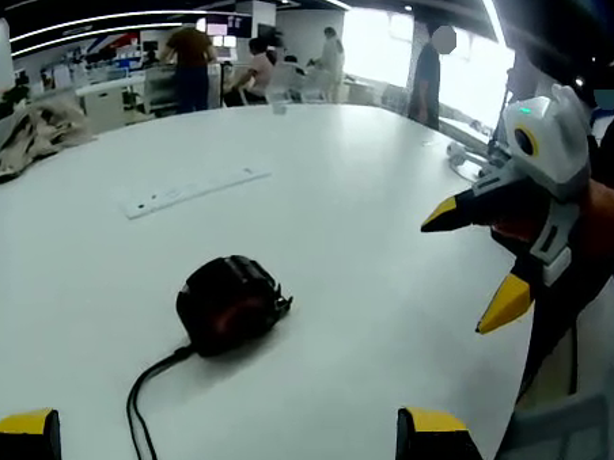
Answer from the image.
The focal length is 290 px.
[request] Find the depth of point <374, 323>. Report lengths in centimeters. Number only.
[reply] 31
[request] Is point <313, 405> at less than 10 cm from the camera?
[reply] no
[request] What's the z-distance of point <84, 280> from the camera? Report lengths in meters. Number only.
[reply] 0.27
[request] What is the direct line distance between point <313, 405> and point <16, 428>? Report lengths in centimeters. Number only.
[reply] 23
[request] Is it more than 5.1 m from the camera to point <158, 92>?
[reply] no
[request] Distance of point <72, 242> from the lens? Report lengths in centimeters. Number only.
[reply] 32
